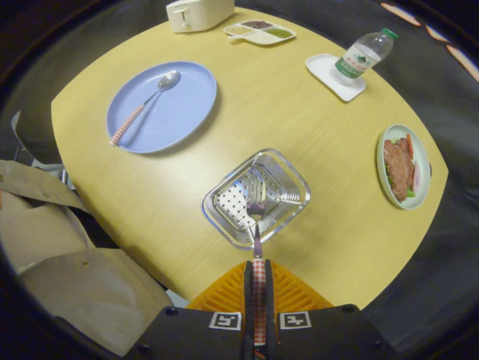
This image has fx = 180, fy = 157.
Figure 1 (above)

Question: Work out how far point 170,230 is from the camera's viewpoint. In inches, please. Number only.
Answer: 10.9

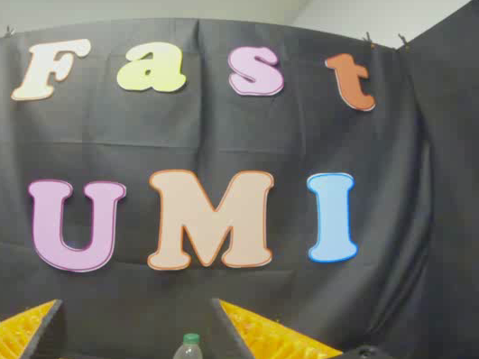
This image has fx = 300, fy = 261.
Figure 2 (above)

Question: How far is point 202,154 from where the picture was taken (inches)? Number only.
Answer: 33.6

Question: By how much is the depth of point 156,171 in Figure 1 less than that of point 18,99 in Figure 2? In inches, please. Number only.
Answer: 20.4

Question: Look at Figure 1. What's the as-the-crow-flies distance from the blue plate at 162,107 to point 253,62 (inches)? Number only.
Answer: 8.3

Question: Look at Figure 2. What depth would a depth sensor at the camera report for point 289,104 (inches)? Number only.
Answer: 37.7

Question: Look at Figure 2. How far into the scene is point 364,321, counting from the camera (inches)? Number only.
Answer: 30.9

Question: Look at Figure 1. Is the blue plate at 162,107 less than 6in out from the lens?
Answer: No

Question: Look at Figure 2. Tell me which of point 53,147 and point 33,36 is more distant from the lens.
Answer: point 33,36

